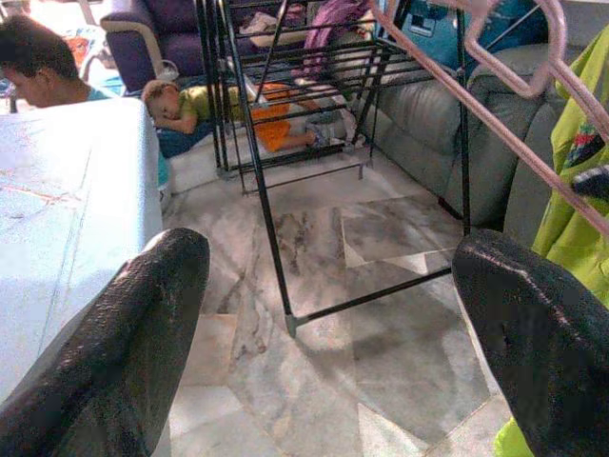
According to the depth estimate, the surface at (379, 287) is 109.7 centimetres from the camera.
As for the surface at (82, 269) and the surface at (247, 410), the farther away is the surface at (247, 410).
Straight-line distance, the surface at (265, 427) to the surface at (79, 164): 71.8 centimetres.
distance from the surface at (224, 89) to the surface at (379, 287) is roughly 73.1 centimetres
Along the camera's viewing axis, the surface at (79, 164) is 27.1 centimetres out.
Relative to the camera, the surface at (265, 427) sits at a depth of 81.2 centimetres.
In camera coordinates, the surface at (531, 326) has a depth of 7.0 centimetres.
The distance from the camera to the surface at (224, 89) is 114.1 centimetres.
